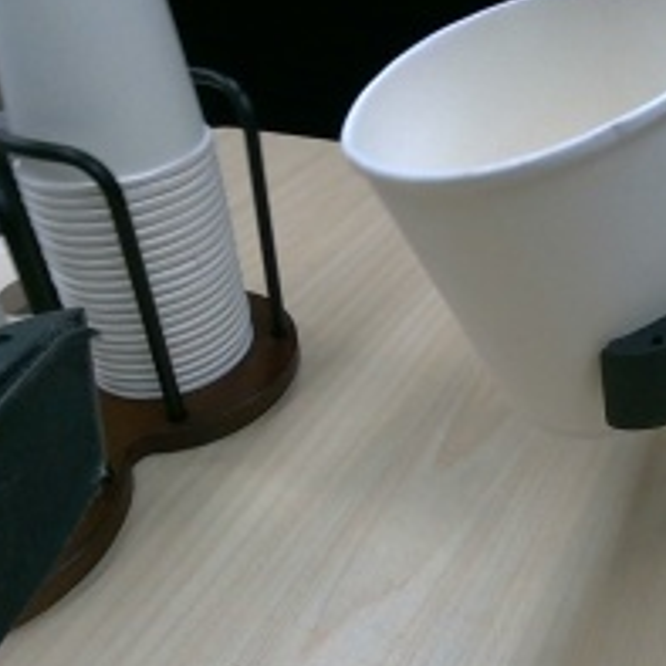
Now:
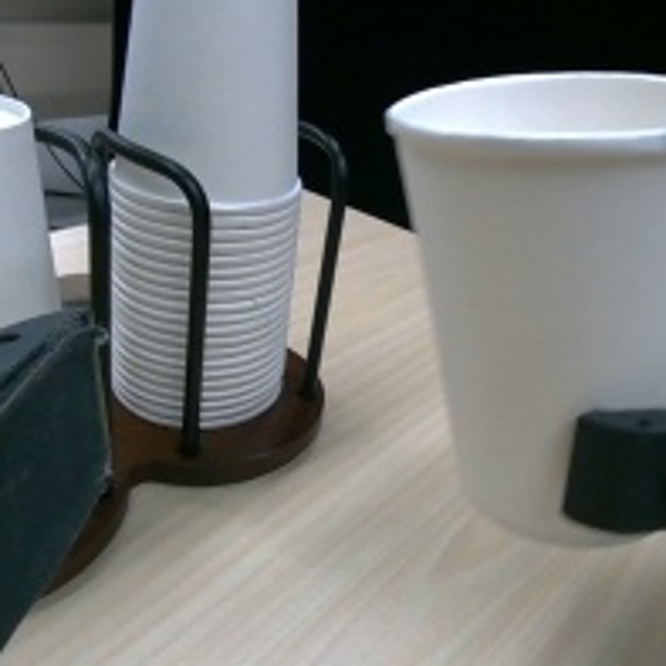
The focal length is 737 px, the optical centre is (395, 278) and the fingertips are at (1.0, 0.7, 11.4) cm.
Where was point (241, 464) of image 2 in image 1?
[232, 415]
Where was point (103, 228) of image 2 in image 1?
[22, 231]
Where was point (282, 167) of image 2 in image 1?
[185, 121]
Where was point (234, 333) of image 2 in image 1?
[187, 295]
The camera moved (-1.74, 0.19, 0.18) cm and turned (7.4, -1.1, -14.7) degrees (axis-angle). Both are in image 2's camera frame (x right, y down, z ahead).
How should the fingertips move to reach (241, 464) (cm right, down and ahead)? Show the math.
Same point in image 1: (232, 415)
Lens distortion: small
Corrected for the turn = (232, 415) rotated by (-7.4, 1.1, 14.7) degrees = (200, 469)
Disparity in x = 200 - 241 = -41 px
Pixels from centre = 200 - 395 = -195 px
Depth = (focal length · move right - pixels from centre · move ahead) / disparity = (737 · (-1.74) - (-195) · 0.18) / (-41) = (-1282.38 - (-35.1)) / (-41) = -1247.28 / (-41) = 30.4 cm
Right of the camera = (x - centre x) · depth / focal length = (241 - 395) · 30.4 / 737 = -6.4 cm
Down from the camera = (y - centre y) · depth / focal length = (464 - 278) · 30.4 / 737 = 7.7 cm
From the fingertips = (right, down, depth) - fingertips = (-6.4, 7.7, 30.4) - (1.0, 0.7, 11.4) = (-7.4, 7.0, 19.0) cm
Between the fingers? no
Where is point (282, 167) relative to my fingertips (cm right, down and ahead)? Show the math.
Same point in image 1: (185, 121)
Lens distortion: small
Corrected for the turn = (185, 121) rotated by (-7.4, 1.1, 14.7) degrees = (238, 173)
Disparity in x = 238 - 282 = -44 px
Pixels from centre = 238 - 395 = -157 px
Depth = (focal length · move right - pixels from centre · move ahead) / disparity = (737 · (-1.74) - (-157) · 0.18) / (-44) = (-1282.38 - (-28.26)) / (-44) = -1254.12 / (-44) = 28.5 cm
Right of the camera = (x - centre x) · depth / focal length = (282 - 395) · 28.5 / 737 = -4.4 cm
Down from the camera = (y - centre y) · depth / focal length = (167 - 278) · 28.5 / 737 = -4.3 cm
From the fingertips = (right, down, depth) - fingertips = (-4.4, -4.3, 28.5) - (1.0, 0.7, 11.4) = (-5.4, -5.0, 17.1) cm
Between the fingers? no
